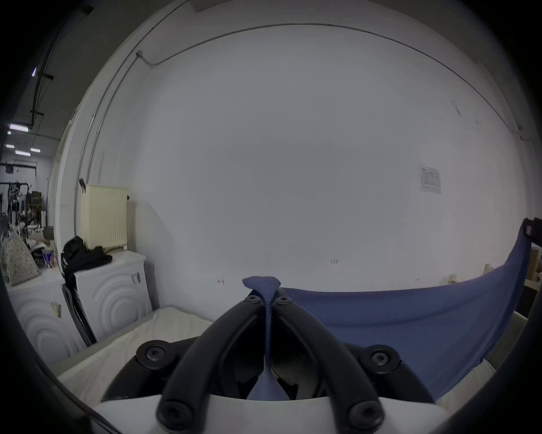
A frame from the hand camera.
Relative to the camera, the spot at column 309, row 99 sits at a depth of 79 centimeters.
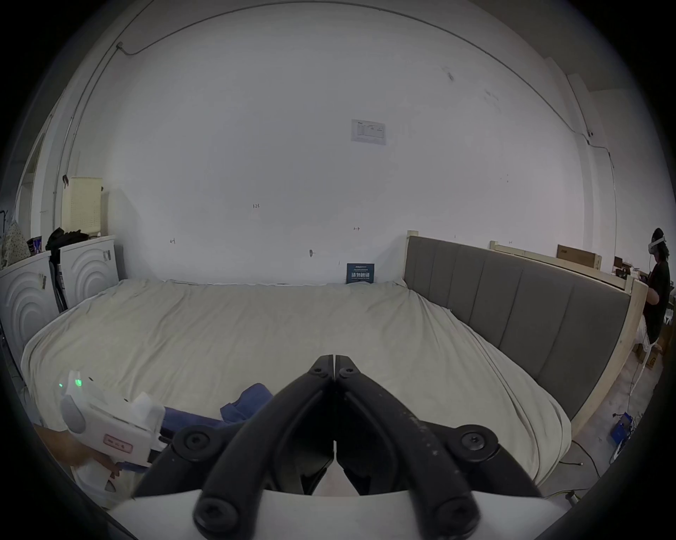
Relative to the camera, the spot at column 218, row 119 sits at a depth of 90 centimeters.
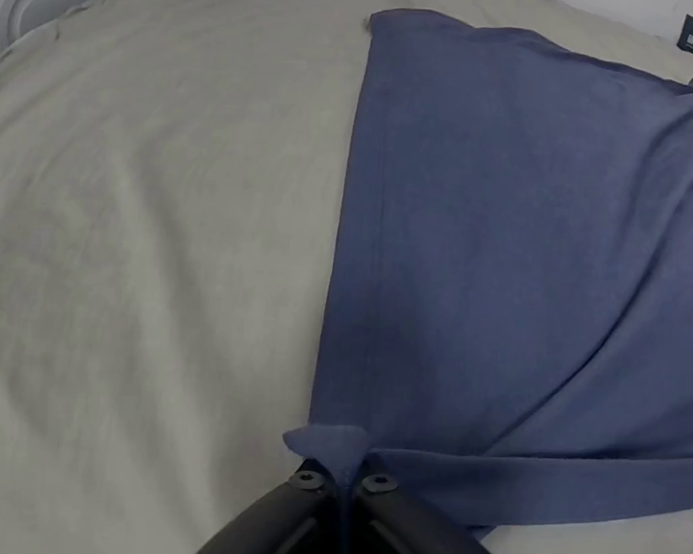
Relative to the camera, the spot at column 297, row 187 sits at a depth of 19 centimeters.
